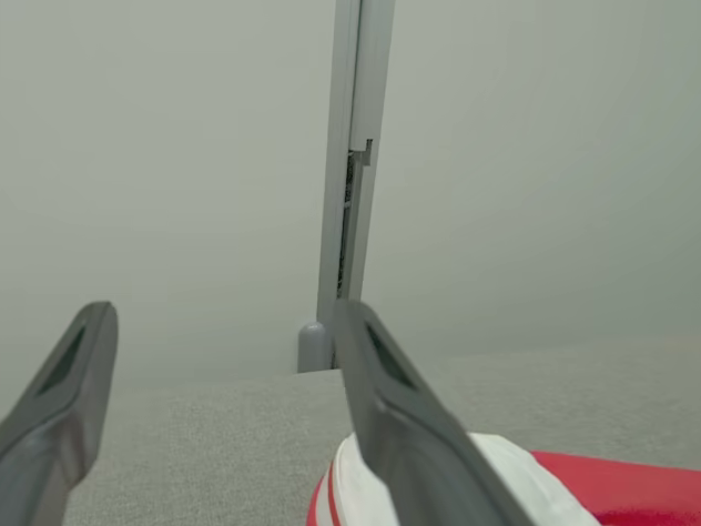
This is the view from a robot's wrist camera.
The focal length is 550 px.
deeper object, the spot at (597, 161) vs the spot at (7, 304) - the spot at (597, 161)
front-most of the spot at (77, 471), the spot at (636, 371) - the spot at (77, 471)
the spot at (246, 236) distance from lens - 0.685 metres
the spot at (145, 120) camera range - 0.580 metres
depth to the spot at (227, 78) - 0.597 metres
